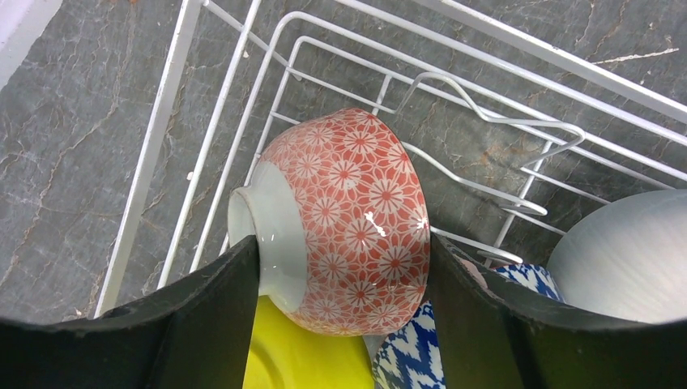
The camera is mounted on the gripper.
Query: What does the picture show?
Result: A gripper's dark jaws are around a red-and-white patterned bowl in a white wire rack, with other dishes nearby.
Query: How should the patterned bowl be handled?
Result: Grip it gently but securely and lift it clear of the wires, since it looks breakable.
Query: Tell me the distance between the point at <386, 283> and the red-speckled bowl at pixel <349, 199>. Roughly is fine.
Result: ~3 centimetres.
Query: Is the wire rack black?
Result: No, it's white.
